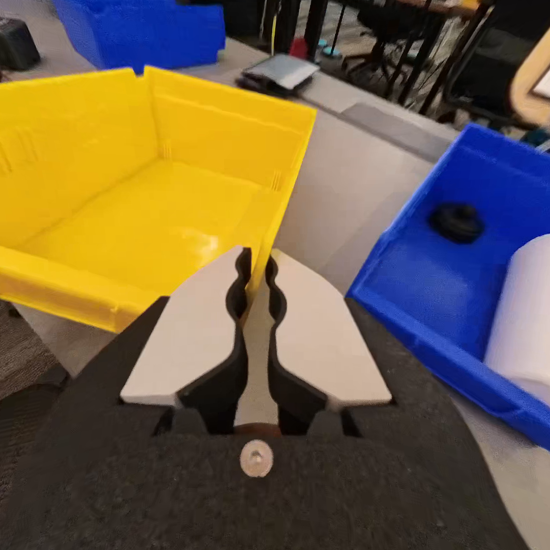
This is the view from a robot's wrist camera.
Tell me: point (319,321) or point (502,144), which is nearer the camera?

Point (319,321).

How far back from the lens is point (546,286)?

25.7 cm.

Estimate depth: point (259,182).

35.2 cm.

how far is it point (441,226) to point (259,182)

24.7 cm.

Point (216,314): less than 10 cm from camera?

Yep.

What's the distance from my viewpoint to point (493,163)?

35.3 cm.

